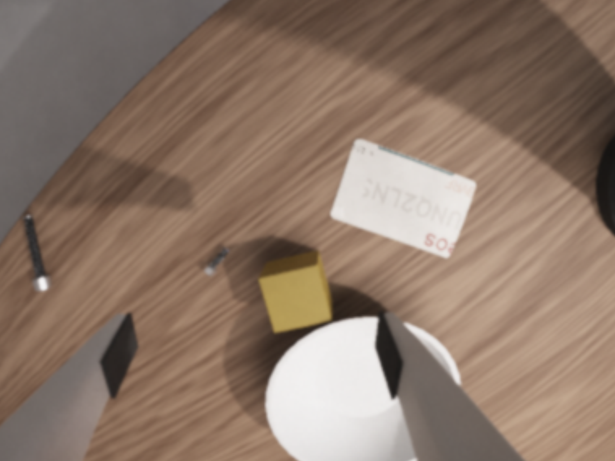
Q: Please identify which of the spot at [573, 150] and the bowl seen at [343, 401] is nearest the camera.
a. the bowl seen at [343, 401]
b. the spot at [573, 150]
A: b. the spot at [573, 150]
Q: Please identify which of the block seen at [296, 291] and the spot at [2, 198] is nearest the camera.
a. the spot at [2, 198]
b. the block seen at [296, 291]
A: b. the block seen at [296, 291]
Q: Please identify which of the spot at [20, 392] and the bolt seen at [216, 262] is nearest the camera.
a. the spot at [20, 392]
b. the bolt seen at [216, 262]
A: b. the bolt seen at [216, 262]
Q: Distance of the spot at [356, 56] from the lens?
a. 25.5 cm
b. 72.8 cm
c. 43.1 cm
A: a. 25.5 cm
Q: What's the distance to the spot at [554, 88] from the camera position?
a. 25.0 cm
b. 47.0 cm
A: a. 25.0 cm
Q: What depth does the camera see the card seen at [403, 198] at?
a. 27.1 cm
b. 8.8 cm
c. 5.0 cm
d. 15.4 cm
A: a. 27.1 cm
